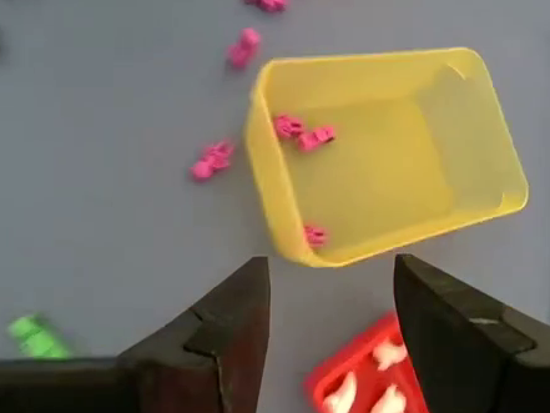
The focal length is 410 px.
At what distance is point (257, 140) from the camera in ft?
0.859

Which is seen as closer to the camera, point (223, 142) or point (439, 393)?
point (439, 393)

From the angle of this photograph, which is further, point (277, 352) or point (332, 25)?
point (332, 25)

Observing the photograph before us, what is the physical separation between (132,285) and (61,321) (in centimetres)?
4.2

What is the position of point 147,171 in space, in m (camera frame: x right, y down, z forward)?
(-0.081, -0.022, 0.266)

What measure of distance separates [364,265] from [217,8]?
221 mm

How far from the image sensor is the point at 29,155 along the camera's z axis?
0.808 ft

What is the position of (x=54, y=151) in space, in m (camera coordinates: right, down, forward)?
(-0.133, -0.033, 0.251)

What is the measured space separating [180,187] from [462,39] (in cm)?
30.8

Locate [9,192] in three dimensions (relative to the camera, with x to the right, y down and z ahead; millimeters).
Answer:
(-152, -8, 239)

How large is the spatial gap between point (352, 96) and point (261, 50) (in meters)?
0.078

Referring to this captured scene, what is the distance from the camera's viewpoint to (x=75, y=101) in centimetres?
26.1

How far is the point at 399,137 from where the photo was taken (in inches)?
13.26

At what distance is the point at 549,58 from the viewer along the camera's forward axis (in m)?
0.427

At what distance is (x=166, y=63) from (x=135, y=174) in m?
0.083

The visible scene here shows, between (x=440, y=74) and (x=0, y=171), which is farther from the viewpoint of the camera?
(x=440, y=74)

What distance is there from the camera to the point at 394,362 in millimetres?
282

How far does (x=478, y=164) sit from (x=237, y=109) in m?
0.191

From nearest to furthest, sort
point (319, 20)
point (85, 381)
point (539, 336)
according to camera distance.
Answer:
point (85, 381), point (539, 336), point (319, 20)

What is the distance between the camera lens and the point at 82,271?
9.54 inches

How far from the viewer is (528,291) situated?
349mm

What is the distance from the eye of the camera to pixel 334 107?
12.52 inches

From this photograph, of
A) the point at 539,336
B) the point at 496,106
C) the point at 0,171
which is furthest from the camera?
the point at 496,106
